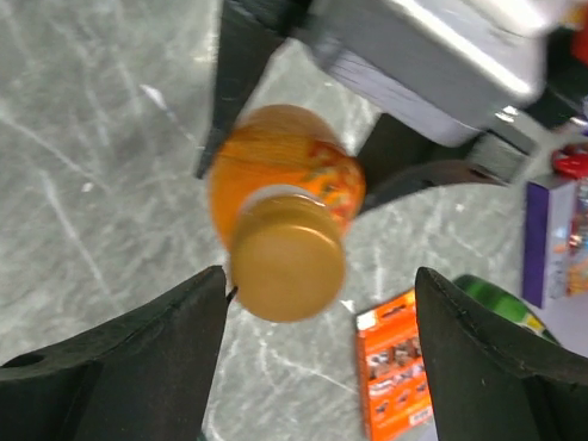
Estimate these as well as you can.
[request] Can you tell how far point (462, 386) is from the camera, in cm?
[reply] 8.9 cm
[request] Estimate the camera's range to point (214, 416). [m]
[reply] 0.504 m
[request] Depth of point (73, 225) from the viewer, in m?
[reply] 0.382 m
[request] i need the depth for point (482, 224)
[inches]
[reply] 22.8 in
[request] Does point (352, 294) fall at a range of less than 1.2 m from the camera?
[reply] yes
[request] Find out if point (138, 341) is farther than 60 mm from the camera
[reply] yes
